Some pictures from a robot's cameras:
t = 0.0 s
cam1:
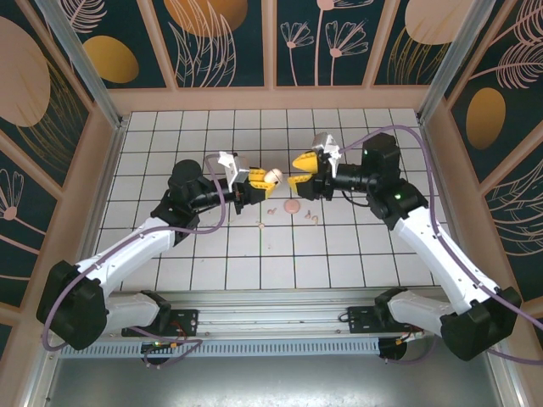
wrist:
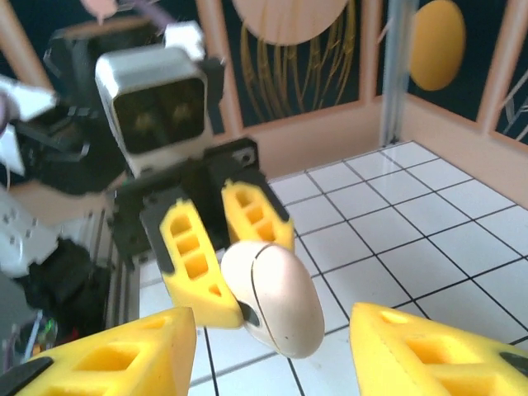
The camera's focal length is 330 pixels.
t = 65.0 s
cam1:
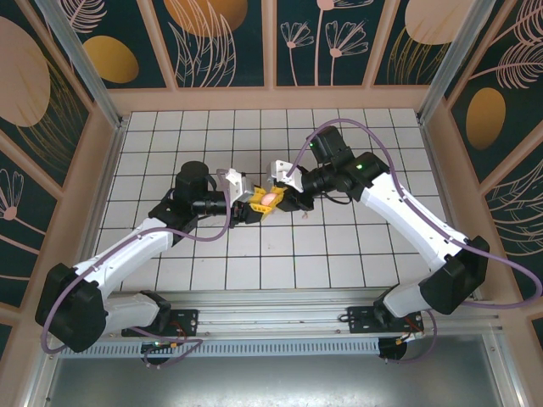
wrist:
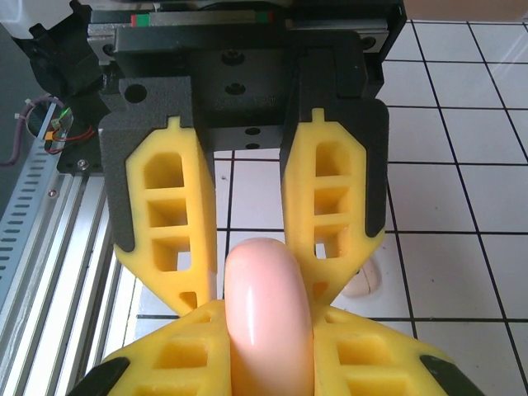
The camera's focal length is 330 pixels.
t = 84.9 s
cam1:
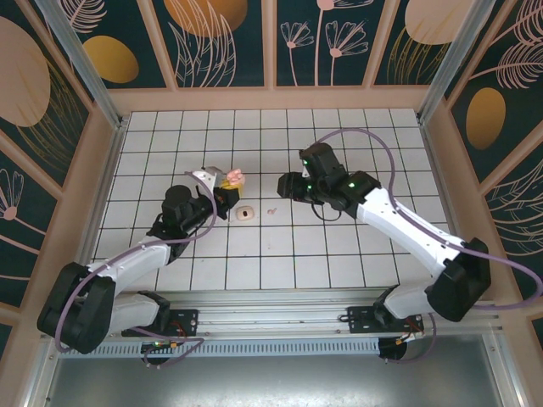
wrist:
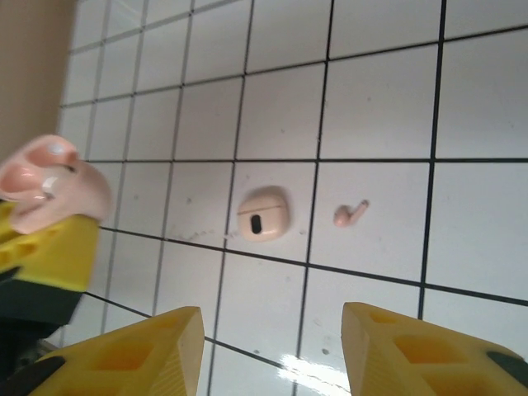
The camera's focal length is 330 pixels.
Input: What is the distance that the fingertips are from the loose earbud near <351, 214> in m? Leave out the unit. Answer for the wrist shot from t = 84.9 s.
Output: 0.214
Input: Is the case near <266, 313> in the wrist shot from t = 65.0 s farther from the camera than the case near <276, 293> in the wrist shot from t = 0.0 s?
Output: no
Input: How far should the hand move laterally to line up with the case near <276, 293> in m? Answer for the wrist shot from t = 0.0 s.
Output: right 0.003
